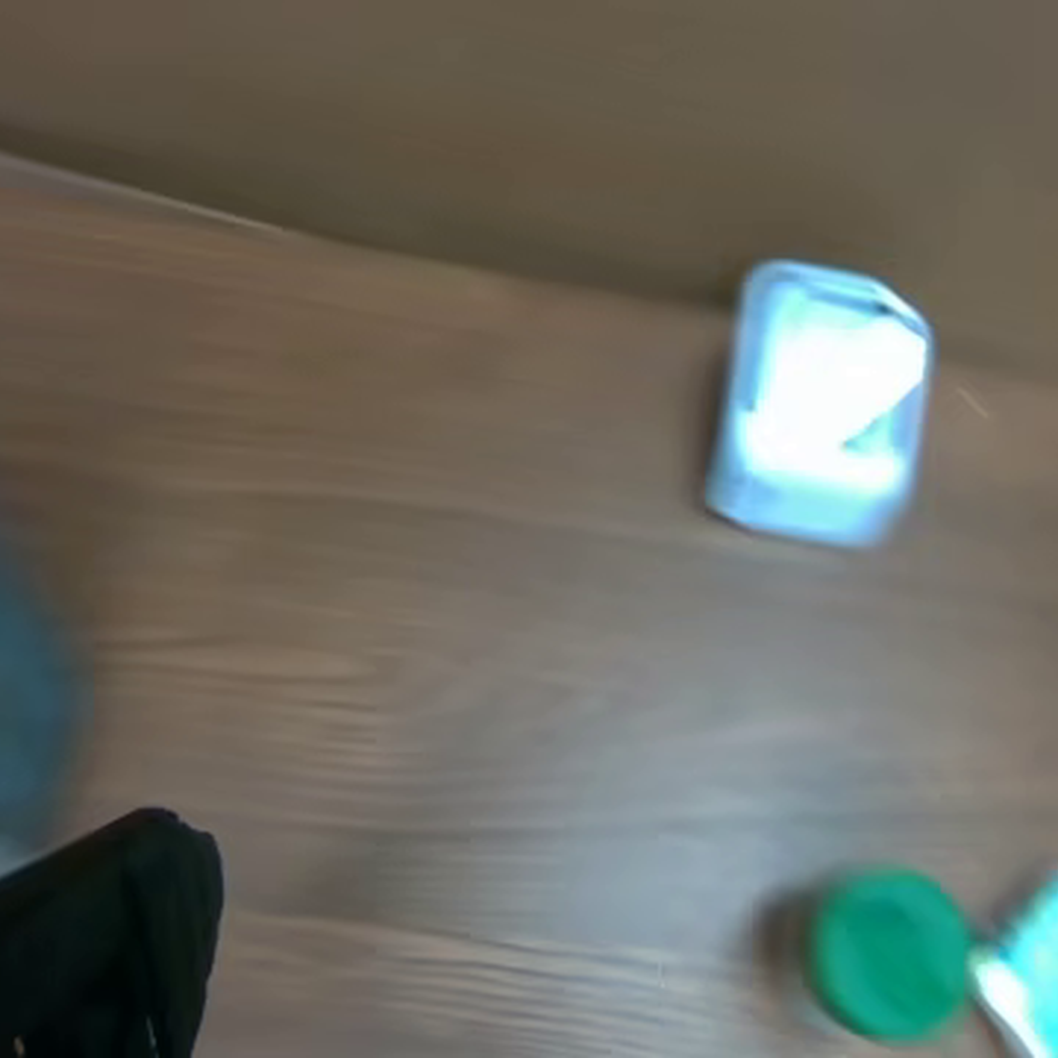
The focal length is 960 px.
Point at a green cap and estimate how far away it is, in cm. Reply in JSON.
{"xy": [889, 936], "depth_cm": 38.2}
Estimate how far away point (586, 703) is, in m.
0.489
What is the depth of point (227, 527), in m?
0.500
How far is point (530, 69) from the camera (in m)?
0.478
